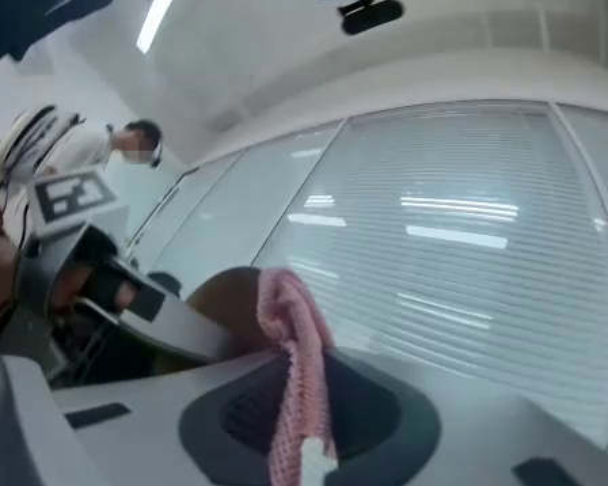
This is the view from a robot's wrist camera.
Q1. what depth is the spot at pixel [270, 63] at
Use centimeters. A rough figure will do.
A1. It's about 195 centimeters away.

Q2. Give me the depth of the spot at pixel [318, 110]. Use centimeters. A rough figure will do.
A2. Maybe 141 centimeters.

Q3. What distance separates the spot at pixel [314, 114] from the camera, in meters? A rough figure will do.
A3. 1.40 meters, roughly.

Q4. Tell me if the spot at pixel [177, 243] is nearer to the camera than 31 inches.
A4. no

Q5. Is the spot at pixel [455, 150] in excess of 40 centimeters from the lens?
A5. yes

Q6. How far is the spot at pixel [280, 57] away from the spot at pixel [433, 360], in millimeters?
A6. Best guess: 2833 millimeters.

